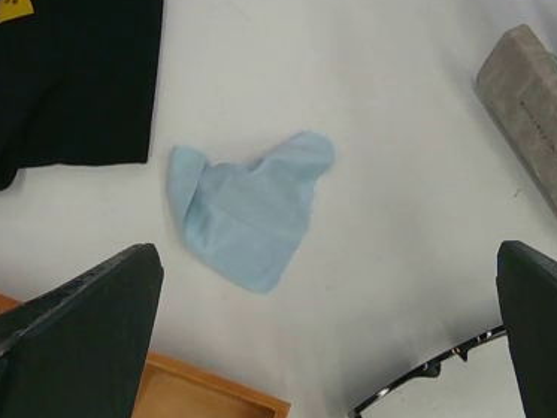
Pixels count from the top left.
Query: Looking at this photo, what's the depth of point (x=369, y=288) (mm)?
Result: About 405 mm.
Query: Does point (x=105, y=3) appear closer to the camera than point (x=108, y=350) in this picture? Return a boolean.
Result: False
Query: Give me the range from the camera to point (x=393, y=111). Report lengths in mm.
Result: About 456 mm.
